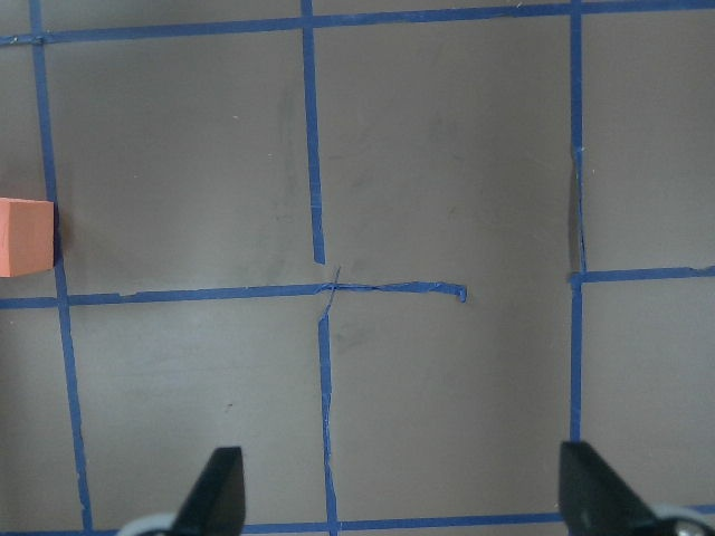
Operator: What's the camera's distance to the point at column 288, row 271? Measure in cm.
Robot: The camera is 48.0 centimeters from the point at column 288, row 271.
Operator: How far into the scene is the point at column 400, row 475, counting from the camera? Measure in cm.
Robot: Close to 50.4 centimeters.
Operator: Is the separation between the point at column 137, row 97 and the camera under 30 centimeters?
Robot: no
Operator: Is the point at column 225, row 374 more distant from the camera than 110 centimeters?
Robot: no
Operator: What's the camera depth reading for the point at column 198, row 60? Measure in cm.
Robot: 45.7 centimeters, roughly.
